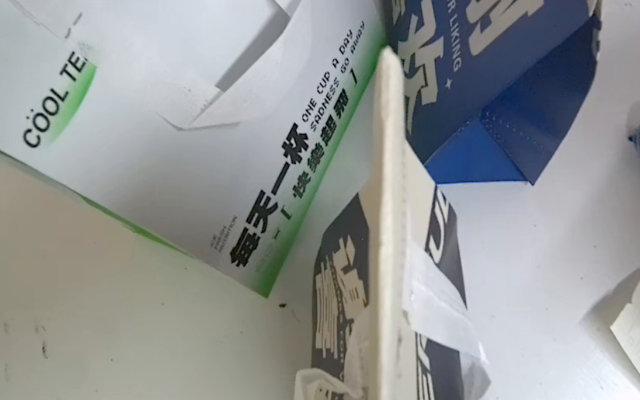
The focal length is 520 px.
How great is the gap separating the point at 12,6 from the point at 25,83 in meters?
0.025

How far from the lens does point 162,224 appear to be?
25.7cm

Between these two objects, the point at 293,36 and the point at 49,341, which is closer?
the point at 293,36

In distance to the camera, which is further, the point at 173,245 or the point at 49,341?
the point at 49,341

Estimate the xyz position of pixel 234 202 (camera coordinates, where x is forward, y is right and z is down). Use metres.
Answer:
(0.293, -0.045, 0.000)

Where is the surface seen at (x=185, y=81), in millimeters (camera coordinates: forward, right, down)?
(246, -61, -52)

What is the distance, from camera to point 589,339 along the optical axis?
341 millimetres

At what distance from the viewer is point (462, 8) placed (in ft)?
0.901

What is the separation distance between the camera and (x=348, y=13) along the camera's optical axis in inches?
12.66

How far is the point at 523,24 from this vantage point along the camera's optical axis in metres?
0.224

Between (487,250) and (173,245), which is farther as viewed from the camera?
(487,250)

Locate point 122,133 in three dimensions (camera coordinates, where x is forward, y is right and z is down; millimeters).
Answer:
(229, -82, -27)

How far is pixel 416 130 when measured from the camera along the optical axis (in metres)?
0.319

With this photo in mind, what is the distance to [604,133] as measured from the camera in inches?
14.76

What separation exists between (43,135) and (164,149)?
0.052 meters

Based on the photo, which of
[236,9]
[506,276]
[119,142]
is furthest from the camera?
[506,276]

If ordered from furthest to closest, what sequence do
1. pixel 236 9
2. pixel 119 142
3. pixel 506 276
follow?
pixel 506 276, pixel 236 9, pixel 119 142

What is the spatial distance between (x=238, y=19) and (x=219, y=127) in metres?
0.052

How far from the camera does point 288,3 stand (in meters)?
0.268

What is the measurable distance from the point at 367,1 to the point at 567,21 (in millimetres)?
164

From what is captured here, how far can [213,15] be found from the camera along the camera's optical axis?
25.1 cm

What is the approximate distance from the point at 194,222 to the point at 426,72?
0.153 metres

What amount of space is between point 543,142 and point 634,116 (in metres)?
0.133
